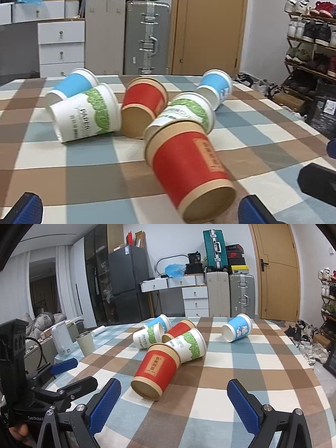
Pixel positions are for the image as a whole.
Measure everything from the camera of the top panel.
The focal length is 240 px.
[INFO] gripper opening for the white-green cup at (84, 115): 0.07 meters
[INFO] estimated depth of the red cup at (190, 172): 0.22 meters
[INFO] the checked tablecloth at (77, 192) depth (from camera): 0.26 meters
